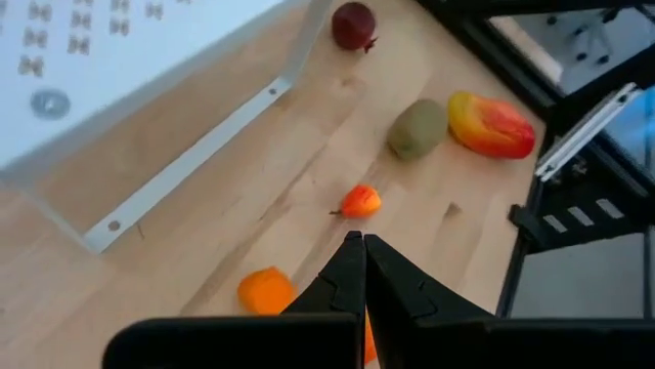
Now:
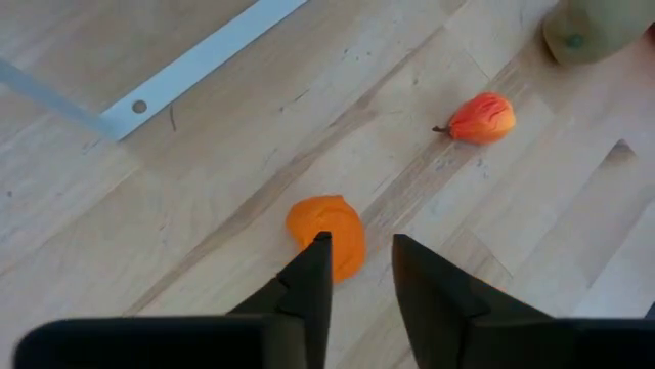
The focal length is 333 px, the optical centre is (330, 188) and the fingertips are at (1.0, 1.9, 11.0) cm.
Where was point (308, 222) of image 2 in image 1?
[254, 290]
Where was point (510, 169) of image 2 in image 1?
[386, 232]
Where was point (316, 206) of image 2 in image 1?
[258, 277]
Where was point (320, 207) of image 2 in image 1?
[262, 277]
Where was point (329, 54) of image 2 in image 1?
[253, 171]
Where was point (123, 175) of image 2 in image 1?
[103, 280]
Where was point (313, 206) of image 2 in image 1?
[256, 278]
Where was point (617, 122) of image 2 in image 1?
[447, 191]
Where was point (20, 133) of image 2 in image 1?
[17, 257]
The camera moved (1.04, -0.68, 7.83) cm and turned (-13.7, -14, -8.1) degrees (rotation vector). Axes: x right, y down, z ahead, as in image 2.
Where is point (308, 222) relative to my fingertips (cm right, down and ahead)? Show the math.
Match in image 1: (254, 290)
Lens distortion: small
Corrected for the turn = (254, 290) rotated by (13.7, 14, 8.1) degrees = (331, 200)
Shift in x = 331 − 308 = 23 px
Pixels from centre = 331 − 330 = 1 px
Depth = (focal length × move right − pixels from centre × move ahead) ÷ shift = (333 × 1.04 − 1 × 7.83) ÷ 23 = (346.32 − 7.83) ÷ 23 = 338.49 ÷ 23 = 14.7 cm
Right of the camera = (x − centre x) × depth ÷ focal length = (308 − 330) × 14.7 ÷ 333 = -1.0 cm
Down from the camera = (y − centre y) × depth ÷ focal length = (222 − 188) × 14.7 ÷ 333 = 1.5 cm
From the fingertips = (right, down, depth) − fingertips = (-1.0, 1.5, 14.7) − (1.0, 1.9, 11.0) = (-2.0, -0.4, 3.7) cm
Would the fingertips close on that exact spot? no
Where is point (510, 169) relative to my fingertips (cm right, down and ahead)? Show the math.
Match in image 1: (386, 232)
Lens distortion: small
Corrected for the turn = (386, 232) rotated by (13.7, 14, 8.1) degrees = (473, 166)
Shift in x = 473 − 510 = -37 px
Pixels from centre = 473 − 330 = 143 px
Depth = (focal length × move right − pixels from centre × move ahead) ÷ shift = (333 × 1.04 − 143 × 7.83) ÷ (-37) = (346.32 − 1119.69) ÷ (-37) = -773.37 ÷ (-37) = 20.9 cm
Right of the camera = (x − centre x) × depth ÷ focal length = (510 − 330) × 20.9 ÷ 333 = 11.3 cm
Down from the camera = (y − centre y) × depth ÷ focal length = (169 − 188) × 20.9 ÷ 333 = -1.2 cm
From the fingertips = (right, down, depth) − fingertips = (11.3, -1.2, 20.9) − (1.0, 1.9, 11.0) = (10.3, -3.1, 9.9) cm
Would the fingertips close on that exact spot? no
